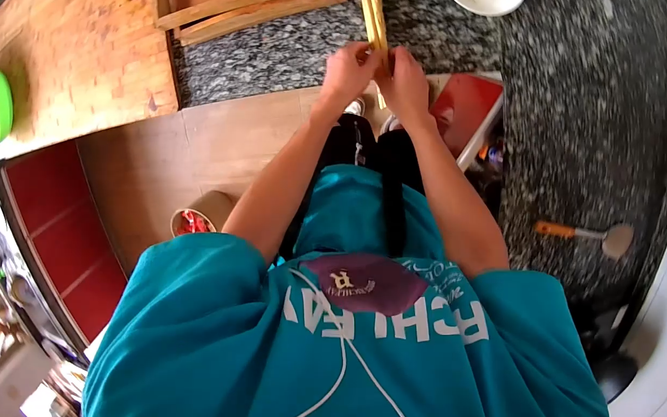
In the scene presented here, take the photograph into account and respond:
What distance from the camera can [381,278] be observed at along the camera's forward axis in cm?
33.4

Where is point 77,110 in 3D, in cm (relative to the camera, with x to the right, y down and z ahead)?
(-67.9, -23.5, 65.2)

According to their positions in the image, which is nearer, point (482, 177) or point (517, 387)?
point (517, 387)

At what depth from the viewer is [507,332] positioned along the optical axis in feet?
0.860

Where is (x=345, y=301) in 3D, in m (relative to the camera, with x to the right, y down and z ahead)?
(0.011, 0.090, 0.310)

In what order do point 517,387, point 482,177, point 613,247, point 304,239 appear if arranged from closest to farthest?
point 517,387 < point 304,239 < point 613,247 < point 482,177

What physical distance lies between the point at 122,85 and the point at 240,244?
0.567m

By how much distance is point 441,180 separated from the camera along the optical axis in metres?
0.422

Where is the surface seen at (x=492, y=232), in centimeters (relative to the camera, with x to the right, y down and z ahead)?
(19.2, 3.4, 36.8)

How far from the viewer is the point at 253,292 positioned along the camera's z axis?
1.044 ft

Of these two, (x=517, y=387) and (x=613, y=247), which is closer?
(x=517, y=387)

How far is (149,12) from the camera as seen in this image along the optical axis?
0.528 meters

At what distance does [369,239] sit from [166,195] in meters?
1.518

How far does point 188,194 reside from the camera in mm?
1582

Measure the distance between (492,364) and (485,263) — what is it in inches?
5.90

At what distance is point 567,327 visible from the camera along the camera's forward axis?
0.259m

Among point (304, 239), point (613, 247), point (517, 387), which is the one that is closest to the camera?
point (517, 387)

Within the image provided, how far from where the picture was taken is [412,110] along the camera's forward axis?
469mm

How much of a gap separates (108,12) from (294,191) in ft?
2.090

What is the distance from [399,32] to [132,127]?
4.714 ft

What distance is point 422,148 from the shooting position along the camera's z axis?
1.504 feet

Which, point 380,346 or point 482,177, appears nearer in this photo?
point 380,346

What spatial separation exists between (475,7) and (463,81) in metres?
0.782
